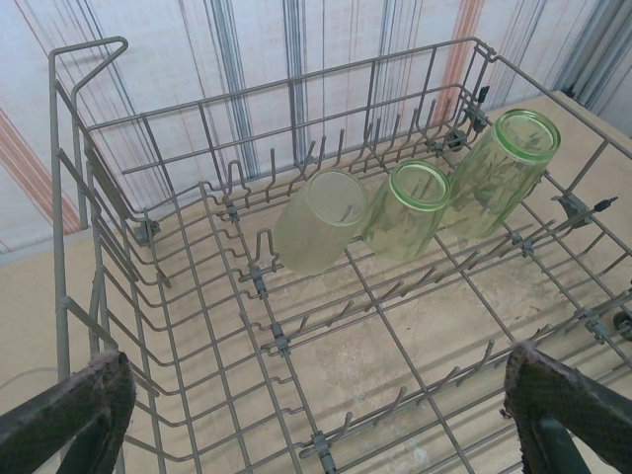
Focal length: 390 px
Tell me the distance between the camera and the spot at column 214, row 309. -> ~44.7 centimeters
Tell me the distance between the camera and the spot at column 388, row 120. -> ~63.0 centimeters
Tell me the distance between the camera and the spot at column 45, row 188. -> ~48.5 centimeters
Tell me the distance between the camera and the spot at column 285, row 457. -> ~35.2 centimeters
Tell me the distance between the camera and the spot at column 586, row 348. -> ~40.8 centimeters
